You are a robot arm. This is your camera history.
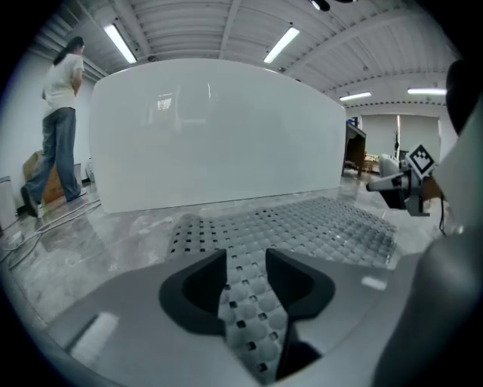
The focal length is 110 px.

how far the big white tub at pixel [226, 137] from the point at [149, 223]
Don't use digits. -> Three hundred sixty-three millimetres.
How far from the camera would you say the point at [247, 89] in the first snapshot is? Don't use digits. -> Three hundred twenty-nine millimetres.
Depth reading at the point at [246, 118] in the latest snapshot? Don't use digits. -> Three hundred sixty-four millimetres.
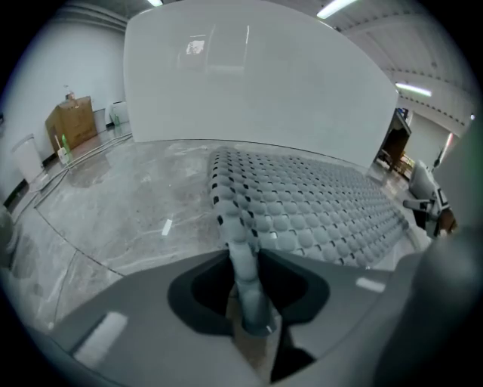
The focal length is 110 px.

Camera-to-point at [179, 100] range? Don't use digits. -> Two hundred eighty-eight millimetres.
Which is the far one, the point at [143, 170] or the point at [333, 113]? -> The point at [333, 113].
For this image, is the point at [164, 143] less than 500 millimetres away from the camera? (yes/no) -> Yes.
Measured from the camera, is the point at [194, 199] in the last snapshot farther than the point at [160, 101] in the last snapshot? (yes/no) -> No.
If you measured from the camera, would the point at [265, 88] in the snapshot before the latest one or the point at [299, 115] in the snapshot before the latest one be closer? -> The point at [265, 88] in the snapshot before the latest one.
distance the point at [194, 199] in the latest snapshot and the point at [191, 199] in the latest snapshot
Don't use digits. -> Four millimetres.
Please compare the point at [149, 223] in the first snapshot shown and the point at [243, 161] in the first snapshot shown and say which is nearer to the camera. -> The point at [149, 223] in the first snapshot shown.
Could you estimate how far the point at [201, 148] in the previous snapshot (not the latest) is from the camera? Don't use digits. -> Three hundred fifty-two millimetres.
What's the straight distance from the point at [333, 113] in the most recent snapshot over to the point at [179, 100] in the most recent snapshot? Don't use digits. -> Five hundred seventy-nine millimetres.
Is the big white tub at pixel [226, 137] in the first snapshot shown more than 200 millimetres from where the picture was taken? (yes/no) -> Yes.
